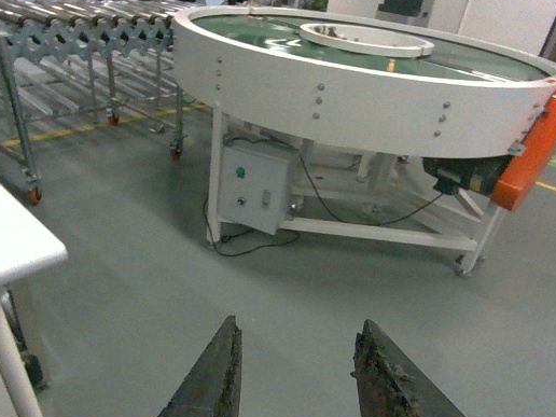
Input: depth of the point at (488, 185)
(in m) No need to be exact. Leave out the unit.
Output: 1.6
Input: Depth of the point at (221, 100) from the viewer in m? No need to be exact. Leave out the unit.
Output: 1.5
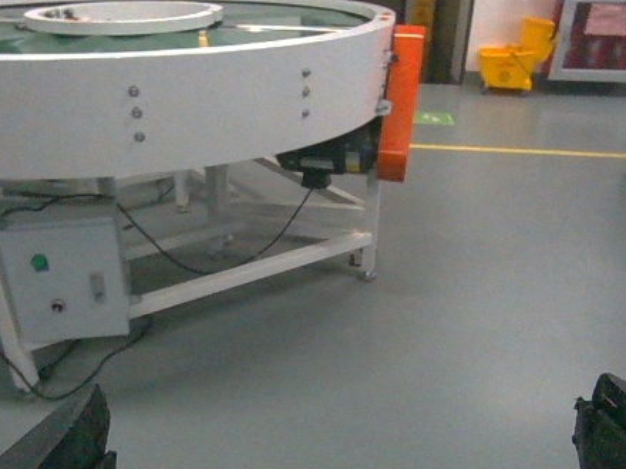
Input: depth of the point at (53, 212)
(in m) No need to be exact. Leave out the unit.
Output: 1.3
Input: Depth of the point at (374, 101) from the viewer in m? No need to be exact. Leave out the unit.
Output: 1.6
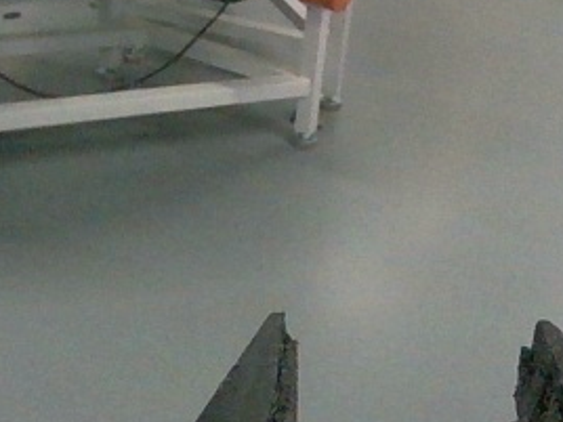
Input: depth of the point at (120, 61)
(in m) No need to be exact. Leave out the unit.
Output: 2.2
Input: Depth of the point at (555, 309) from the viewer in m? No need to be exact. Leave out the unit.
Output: 1.6
